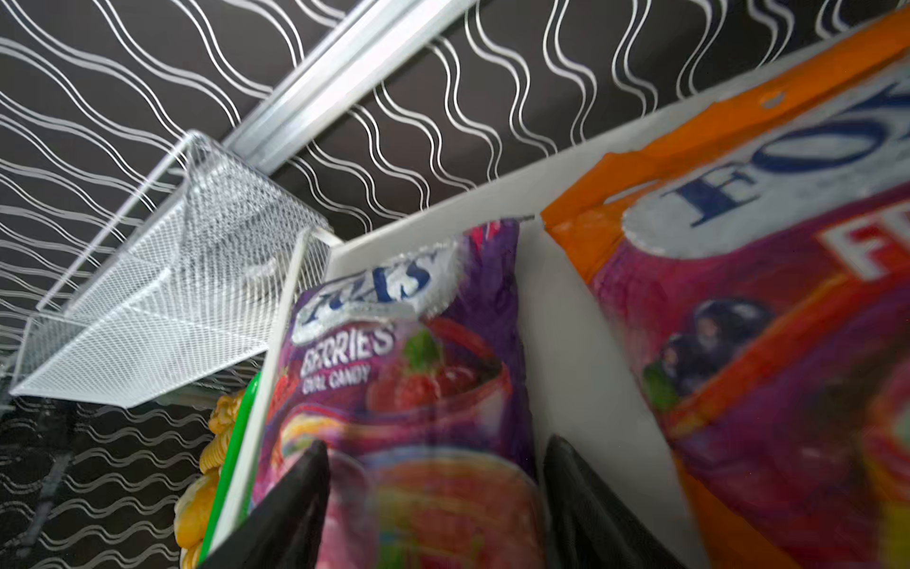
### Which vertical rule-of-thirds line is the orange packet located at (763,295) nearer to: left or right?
right

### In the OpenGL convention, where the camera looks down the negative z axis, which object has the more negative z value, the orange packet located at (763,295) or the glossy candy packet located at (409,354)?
the glossy candy packet

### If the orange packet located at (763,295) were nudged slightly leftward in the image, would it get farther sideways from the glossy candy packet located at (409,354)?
no

